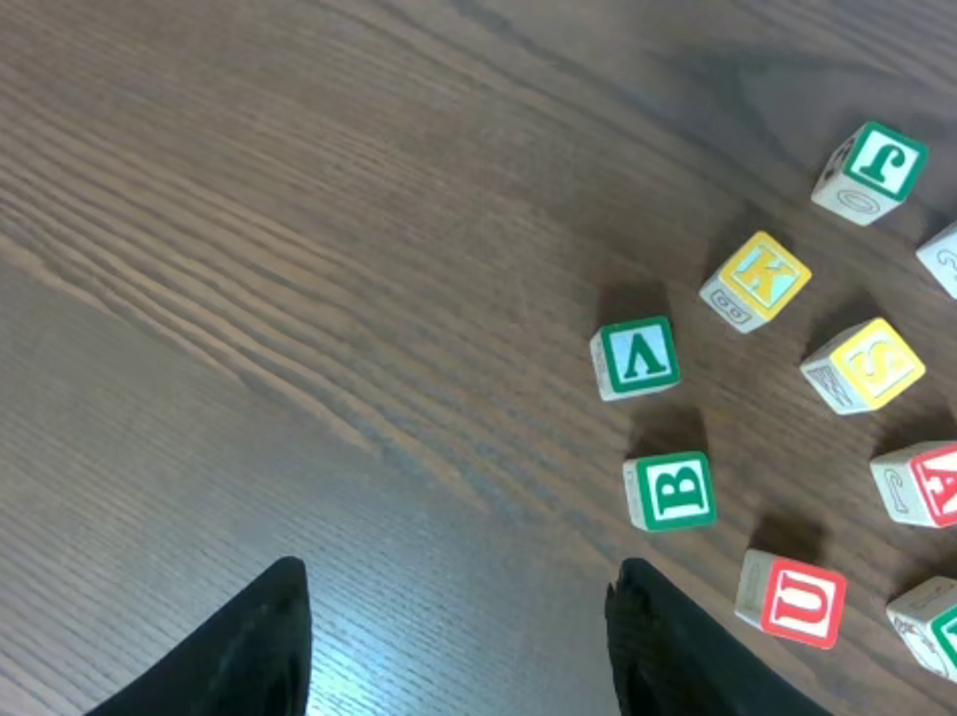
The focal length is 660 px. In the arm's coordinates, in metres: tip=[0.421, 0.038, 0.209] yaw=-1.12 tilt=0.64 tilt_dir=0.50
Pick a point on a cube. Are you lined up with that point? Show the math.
Cube: pixel (949, 619)
Going straight down, the gripper lands at: (467, 519)
Gap right in the image ≈ 0.193 m
Gap up in the image ≈ -0.037 m
Image right, in the arm's axes = (cos(yaw), sin(yaw)) = (cos(-1.12), sin(-1.12)) = (0.436, -0.900)
Image up, in the arm's axes = (-sin(yaw), cos(yaw)) = (0.900, 0.436)
Move = gap right × image right + gap up × image up = 0.193 × (0.436, -0.900) + (-0.037) × (0.900, 0.436) = (0.051, -0.190) m
New position = tip + move = (0.421, 0.038) + (0.051, -0.190) = (0.472, -0.152) m
Length of the move = √(0.051² + (-0.190)²) = 0.197 m
Lined up (within 0.02 m)? 0.197 ≥ 0.02, so no
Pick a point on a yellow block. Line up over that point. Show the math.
Yellow block: pixel (875, 356)
Going straight down, the gripper lands at: (467, 519)
Gap right in the image ≈ 0.174 m
Gap up in the image ≈ 0.070 m
Image right, in the arm's axes = (cos(yaw), sin(yaw)) = (cos(-1.12), sin(-1.12)) = (0.436, -0.900)
Image up, in the arm's axes = (-sin(yaw), cos(yaw)) = (0.900, 0.436)
Move = gap right × image right + gap up × image up = 0.174 × (0.436, -0.900) + 0.070 × (0.900, 0.436) = (0.139, -0.126) m
New position = tip + move = (0.421, 0.038) + (0.139, -0.126) = (0.560, -0.088) m
Length of the move = √(0.139² + (-0.126)²) = 0.188 m
Lined up before moving (within 0.02 m)? 0.188 ≥ 0.02, so no
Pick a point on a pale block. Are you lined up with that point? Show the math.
Pale block: pixel (632, 346)
Going straight down, the gripper lands at: (467, 519)
Gap right in the image ≈ 0.071 m
Gap up in the image ≈ 0.076 m
Image right, in the arm's axes = (cos(yaw), sin(yaw)) = (cos(-1.12), sin(-1.12)) = (0.436, -0.900)
Image up, in the arm's axes = (-sin(yaw), cos(yaw)) = (0.900, 0.436)
Move = gap right × image right + gap up × image up = 0.071 × (0.436, -0.900) + 0.076 × (0.900, 0.436) = (0.099, -0.031) m
New position = tip + move = (0.421, 0.038) + (0.099, -0.031) = (0.520, 0.007) m
Length of the move = √(0.099² + (-0.031)²) = 0.104 m
Lined up (within 0.02 m)? 0.104 ≥ 0.02, so no
